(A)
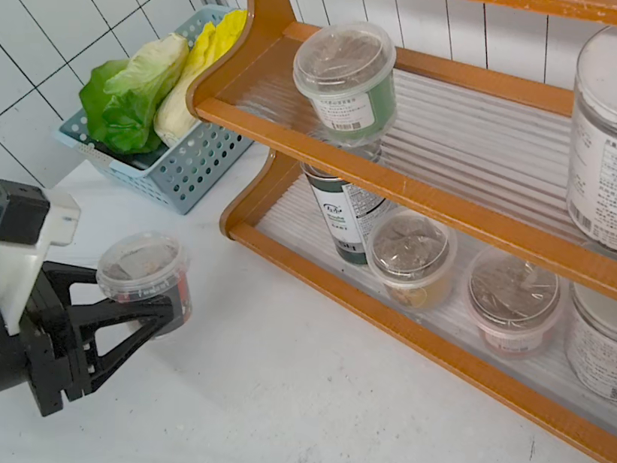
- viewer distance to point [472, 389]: 41.9 cm
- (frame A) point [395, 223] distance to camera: 44.8 cm
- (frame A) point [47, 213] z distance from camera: 35.2 cm
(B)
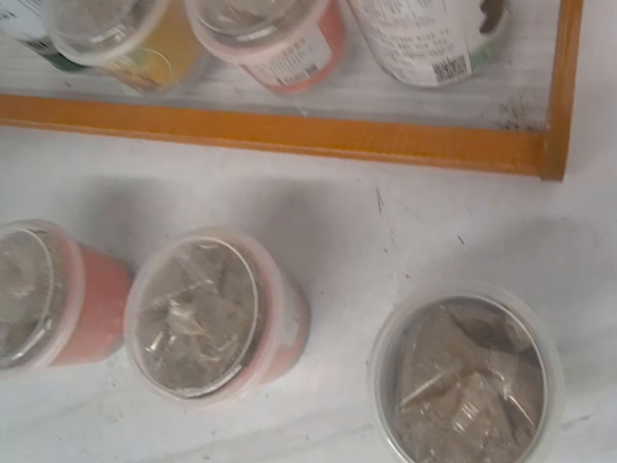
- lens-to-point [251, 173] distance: 32.9 cm
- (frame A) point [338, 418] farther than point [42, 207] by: 9.9 cm
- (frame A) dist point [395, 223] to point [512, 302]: 12.5 cm
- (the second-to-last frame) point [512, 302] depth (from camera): 36.8 cm
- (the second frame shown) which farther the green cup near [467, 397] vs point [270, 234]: point [270, 234]
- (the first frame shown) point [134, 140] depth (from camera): 70.7 cm
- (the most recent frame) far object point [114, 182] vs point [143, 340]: point [114, 182]
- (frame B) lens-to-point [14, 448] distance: 35.0 cm
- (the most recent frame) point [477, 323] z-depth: 19.2 cm
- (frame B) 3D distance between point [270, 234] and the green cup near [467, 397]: 16.0 cm
